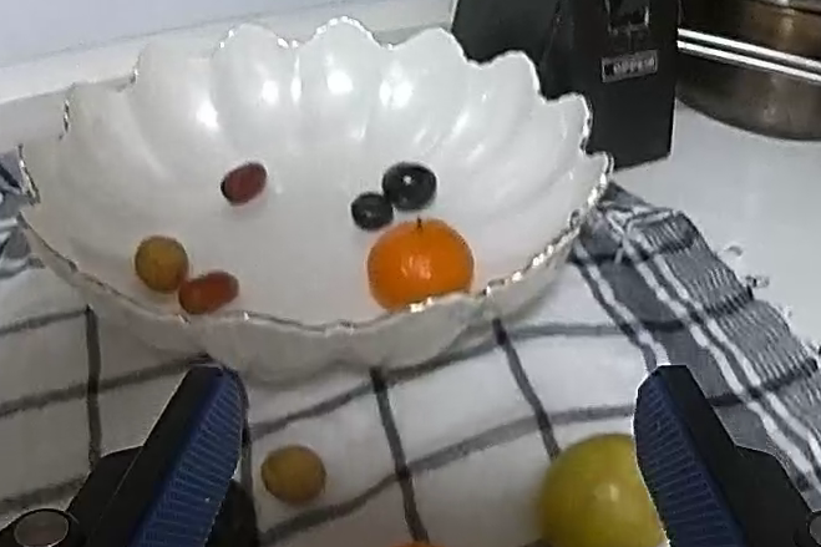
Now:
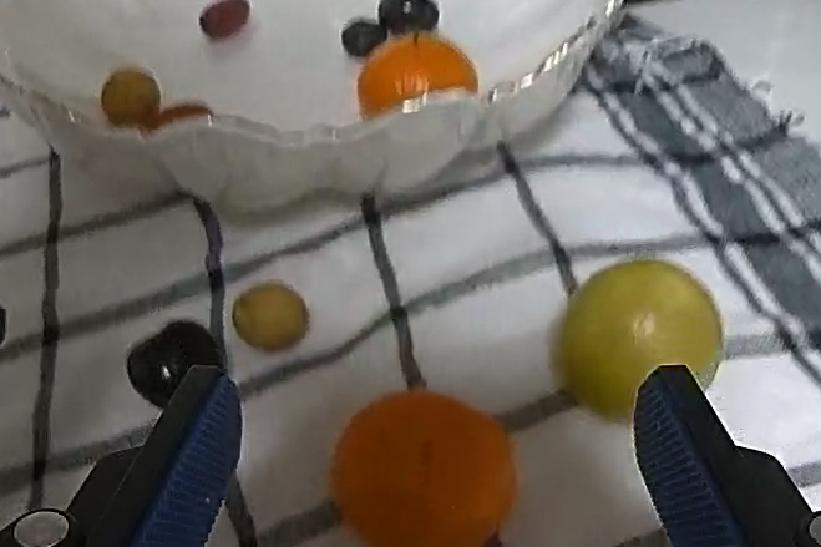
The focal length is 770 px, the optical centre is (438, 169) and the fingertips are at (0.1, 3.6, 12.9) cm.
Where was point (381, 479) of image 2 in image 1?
out of view
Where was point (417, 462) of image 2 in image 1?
out of view
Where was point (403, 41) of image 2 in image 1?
[407, 223]
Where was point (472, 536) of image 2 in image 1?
out of view
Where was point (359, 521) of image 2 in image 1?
out of view
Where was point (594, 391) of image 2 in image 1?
[568, 542]
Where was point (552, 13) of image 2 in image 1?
[540, 190]
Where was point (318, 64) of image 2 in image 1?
[330, 234]
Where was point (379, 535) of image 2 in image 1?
out of view
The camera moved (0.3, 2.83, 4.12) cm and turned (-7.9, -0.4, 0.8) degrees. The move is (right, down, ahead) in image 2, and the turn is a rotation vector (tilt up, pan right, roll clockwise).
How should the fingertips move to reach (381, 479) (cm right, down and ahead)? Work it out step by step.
In image 1: out of view, so can't triangulate
Depth by eye ≈ 16.9 cm
Right of the camera ≈ -1.3 cm
Down from the camera ≈ 7.2 cm
Offset = (right, down, depth) − fingertips = (-1.3, 7.2, 16.9) − (0.1, 3.6, 12.9) = (-1.4, 3.6, 4.0) cm
Between the fingers? no
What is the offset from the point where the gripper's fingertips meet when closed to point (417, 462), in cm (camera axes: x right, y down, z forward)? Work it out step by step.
In image 1: out of view, so can't triangulate
Depth by eye ≈ 17.0 cm
Right of the camera ≈ -0.5 cm
Down from the camera ≈ 6.8 cm
Offset = (right, down, depth) − fingertips = (-0.5, 6.8, 17.0) − (0.1, 3.6, 12.9) = (-0.6, 3.2, 4.1) cm
Between the fingers? no
